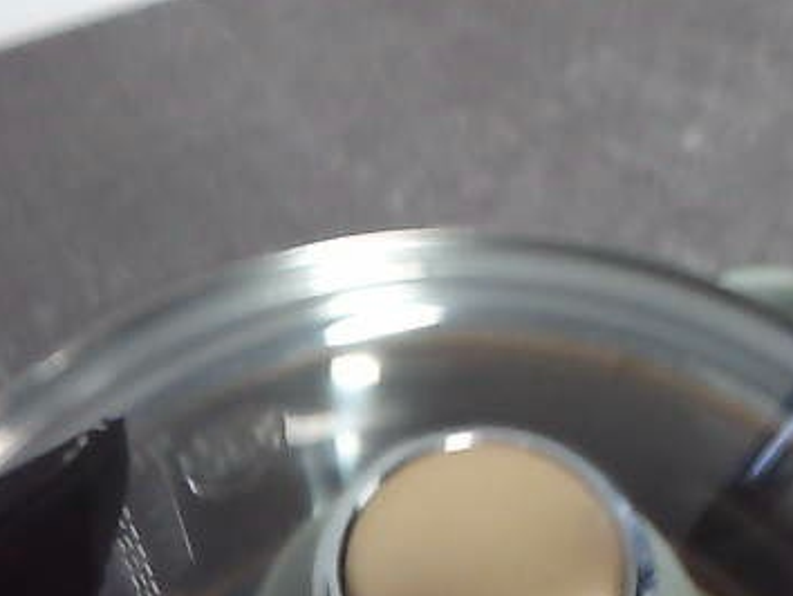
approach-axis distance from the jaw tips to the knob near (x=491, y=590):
7 mm
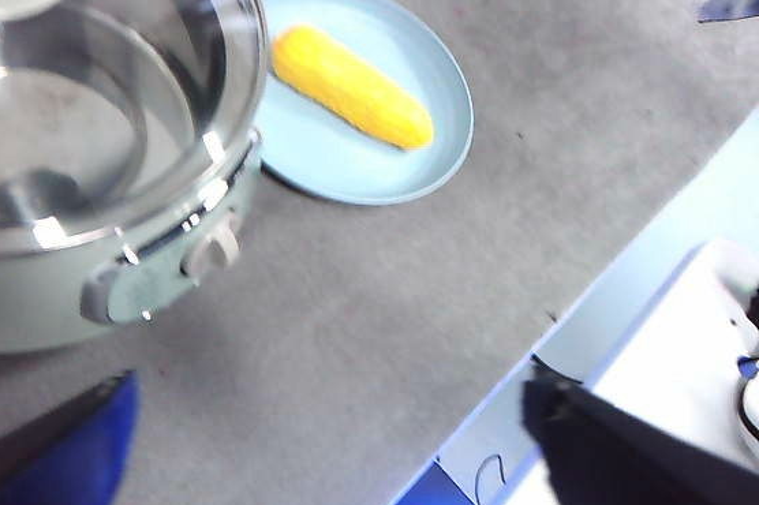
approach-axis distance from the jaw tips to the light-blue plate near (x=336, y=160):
341 mm
